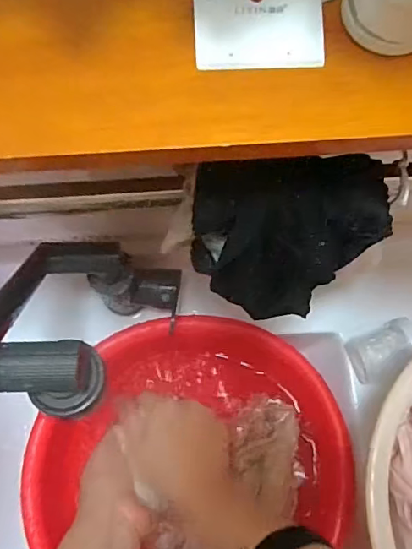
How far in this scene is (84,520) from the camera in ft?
1.37

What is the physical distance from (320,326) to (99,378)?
1.092 ft

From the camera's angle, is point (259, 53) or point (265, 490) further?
point (265, 490)

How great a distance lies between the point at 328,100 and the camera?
213 millimetres

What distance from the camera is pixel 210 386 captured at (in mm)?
616

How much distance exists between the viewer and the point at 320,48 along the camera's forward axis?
0.713 ft

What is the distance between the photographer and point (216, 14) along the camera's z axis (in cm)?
21.7

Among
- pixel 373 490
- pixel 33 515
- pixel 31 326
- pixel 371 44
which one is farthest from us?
pixel 31 326

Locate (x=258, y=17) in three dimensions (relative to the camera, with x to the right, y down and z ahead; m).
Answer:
(0.022, -0.108, 0.218)

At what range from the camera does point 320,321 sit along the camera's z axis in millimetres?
573

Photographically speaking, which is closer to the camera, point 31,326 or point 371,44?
point 371,44

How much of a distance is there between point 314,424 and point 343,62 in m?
0.44

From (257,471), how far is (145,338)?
0.656 feet

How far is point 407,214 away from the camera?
57.3 cm

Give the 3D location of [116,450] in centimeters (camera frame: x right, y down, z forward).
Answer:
(-8.6, 16.9, 48.1)

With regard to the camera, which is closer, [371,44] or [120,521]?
[371,44]

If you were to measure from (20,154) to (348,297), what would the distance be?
0.45m

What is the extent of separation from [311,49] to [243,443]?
1.541 ft

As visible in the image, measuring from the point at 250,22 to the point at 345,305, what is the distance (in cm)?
41.3

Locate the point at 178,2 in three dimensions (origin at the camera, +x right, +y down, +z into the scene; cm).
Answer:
(-1.2, -12.2, 23.4)

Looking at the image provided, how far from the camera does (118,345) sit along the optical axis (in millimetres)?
540

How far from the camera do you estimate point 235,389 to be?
0.63 metres

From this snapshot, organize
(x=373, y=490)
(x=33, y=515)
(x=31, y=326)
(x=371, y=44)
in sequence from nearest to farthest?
(x=371, y=44)
(x=373, y=490)
(x=33, y=515)
(x=31, y=326)
